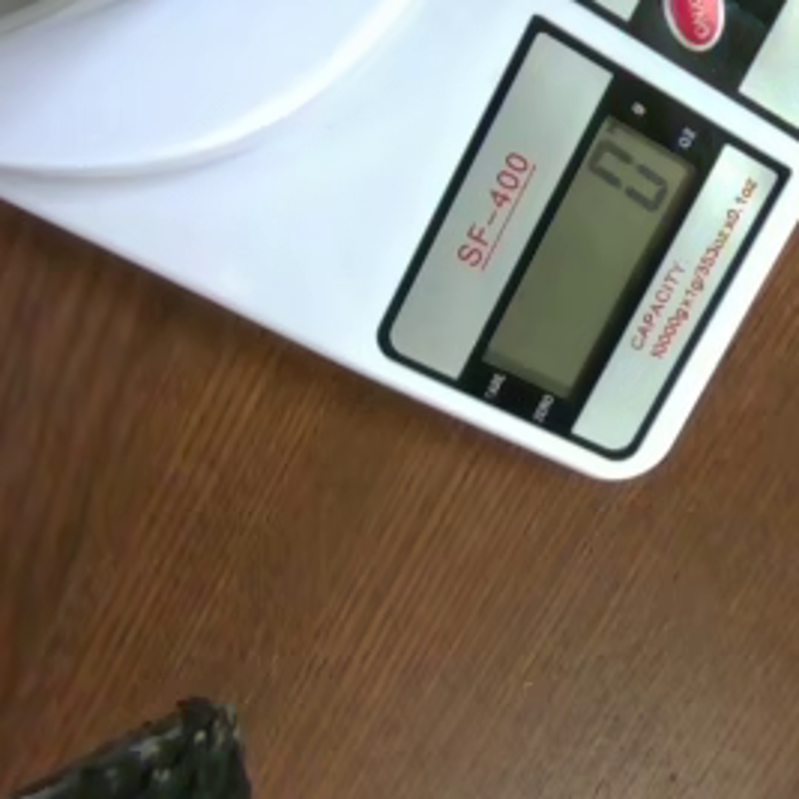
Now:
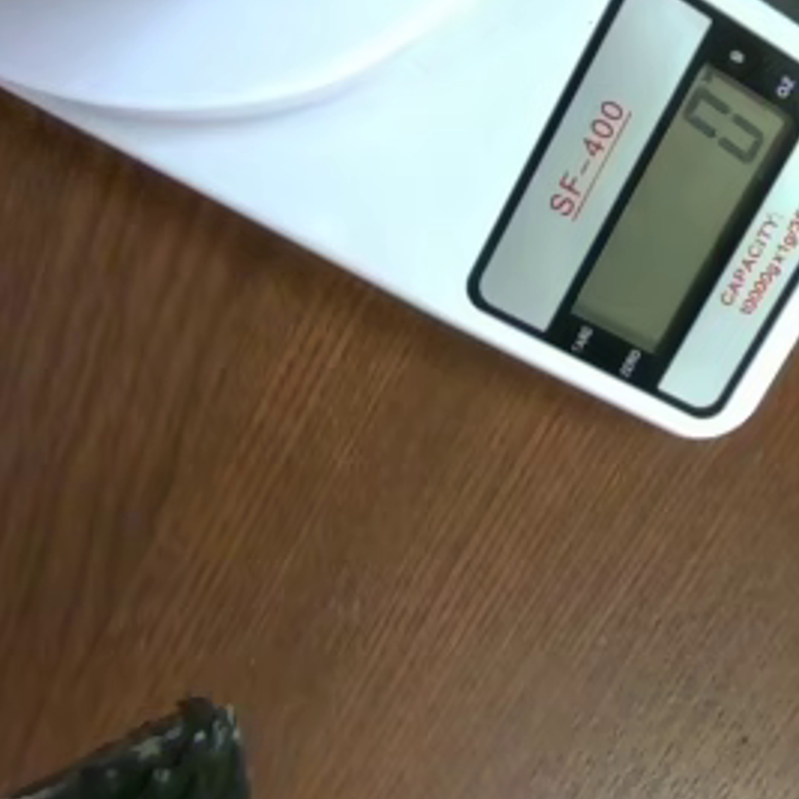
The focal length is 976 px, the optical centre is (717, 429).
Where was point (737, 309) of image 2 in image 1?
[648, 353]
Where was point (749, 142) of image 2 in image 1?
[654, 191]
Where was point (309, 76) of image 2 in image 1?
[212, 134]
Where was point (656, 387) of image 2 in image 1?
[570, 431]
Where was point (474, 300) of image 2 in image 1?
[384, 350]
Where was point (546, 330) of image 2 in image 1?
[458, 378]
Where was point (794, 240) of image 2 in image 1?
[701, 285]
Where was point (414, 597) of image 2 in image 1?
[334, 646]
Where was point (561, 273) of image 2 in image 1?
[471, 322]
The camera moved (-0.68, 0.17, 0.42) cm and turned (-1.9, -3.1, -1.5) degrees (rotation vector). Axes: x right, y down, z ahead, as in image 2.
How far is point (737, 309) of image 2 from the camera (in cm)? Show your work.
In image 1: (648, 353)
Lens distortion: small
Corrected for the turn = (648, 353) rotated by (1.9, 3.1, 1.5) degrees = (703, 319)
Shift in x = 703 − 737 = -34 px
Pixels from centre = 703 − 717 = -14 px
Depth = (focal length × move right − pixels from centre × move ahead) ÷ shift = (976 × (-0.68) − (-14) × 0.42) ÷ (-34) = (-663.68 − (-5.88)) ÷ (-34) = -657.8 ÷ (-34) = 19.3 cm
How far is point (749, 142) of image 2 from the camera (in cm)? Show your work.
In image 1: (654, 191)
Lens distortion: small
Corrected for the turn = (654, 191) rotated by (1.9, 3.1, 1.5) degrees = (713, 156)
Shift in x = 713 − 749 = -36 px
Pixels from centre = 713 − 717 = -4 px
Depth = (focal length × move right − pixels from centre × move ahead) ÷ shift = (976 × (-0.68) − (-4) × 0.42) ÷ (-36) = (-663.68 − (-1.68)) ÷ (-36) = -662 ÷ (-36) = 18.4 cm
